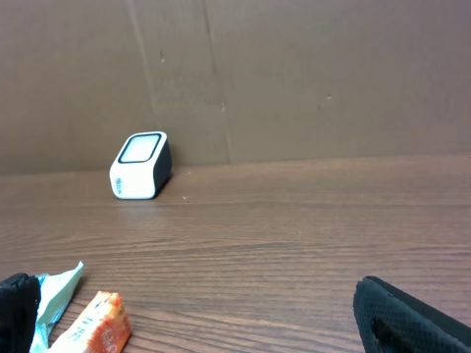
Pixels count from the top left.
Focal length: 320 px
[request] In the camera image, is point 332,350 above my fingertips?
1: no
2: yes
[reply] 1: no
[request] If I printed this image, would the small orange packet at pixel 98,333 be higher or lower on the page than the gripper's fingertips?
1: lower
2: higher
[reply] 1: lower
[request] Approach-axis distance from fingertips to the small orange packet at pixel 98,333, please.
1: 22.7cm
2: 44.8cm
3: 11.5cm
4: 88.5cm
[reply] 3: 11.5cm
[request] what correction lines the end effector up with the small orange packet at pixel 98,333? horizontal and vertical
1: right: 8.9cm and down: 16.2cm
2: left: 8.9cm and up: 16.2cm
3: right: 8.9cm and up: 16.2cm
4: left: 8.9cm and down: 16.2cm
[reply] 4: left: 8.9cm and down: 16.2cm
